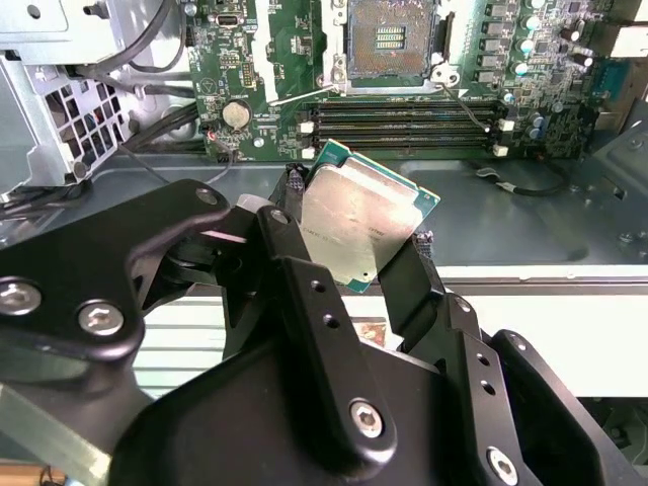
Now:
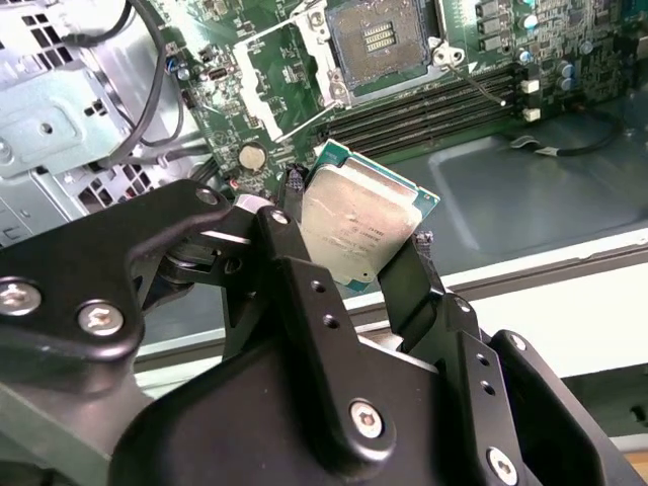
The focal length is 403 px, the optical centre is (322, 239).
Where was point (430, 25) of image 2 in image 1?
[438, 43]
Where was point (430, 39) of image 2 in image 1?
[434, 56]
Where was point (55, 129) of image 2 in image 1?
[43, 16]
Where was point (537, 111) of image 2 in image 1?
[505, 149]
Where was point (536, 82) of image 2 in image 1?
[511, 123]
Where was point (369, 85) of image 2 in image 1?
[367, 80]
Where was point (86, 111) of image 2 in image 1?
[85, 9]
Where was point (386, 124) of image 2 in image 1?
[372, 121]
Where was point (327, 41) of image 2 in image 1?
[342, 24]
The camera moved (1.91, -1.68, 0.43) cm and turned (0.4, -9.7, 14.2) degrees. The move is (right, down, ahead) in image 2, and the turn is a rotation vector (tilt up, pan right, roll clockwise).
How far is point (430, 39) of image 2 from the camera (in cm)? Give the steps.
Same point in image 1: (434, 56)
Lens distortion: small
Without the rotation = (434, 56) rotated by (-0.4, 9.7, -14.2) degrees = (458, 18)
Disparity in x = 458 - 430 = 28 px
Pixels from centre = 458 - 322 = 136 px
Depth = (focal length * move right - pixels from centre * move ahead) / disparity = (403 * 1.91 - 136 * 0.43) / 28 = (769.73 - 58.48) / 28 = 711.25 / 28 = 25.4 cm
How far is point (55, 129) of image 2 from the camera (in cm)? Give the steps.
Same point in image 1: (43, 16)
Lens distortion: small
Without the rotation = (43, 16) rotated by (-0.4, 9.7, -14.2) degrees = (95, 101)
Disparity in x = 95 - 55 = 40 px
Pixels from centre = 95 - 322 = -227 px
Depth = (focal length * move right - pixels from centre * move ahead) / disparity = (403 * 1.91 - (-227) * 0.43) / 40 = (769.73 - (-97.61)) / 40 = 867.34 / 40 = 21.7 cm
